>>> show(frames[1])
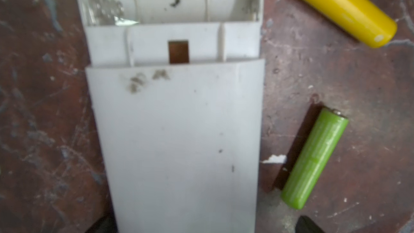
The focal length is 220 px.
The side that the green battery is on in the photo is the right.
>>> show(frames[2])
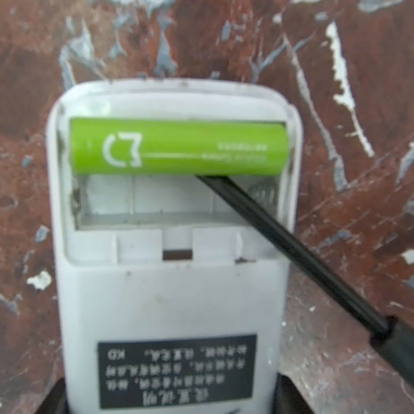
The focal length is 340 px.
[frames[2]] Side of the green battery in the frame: left.
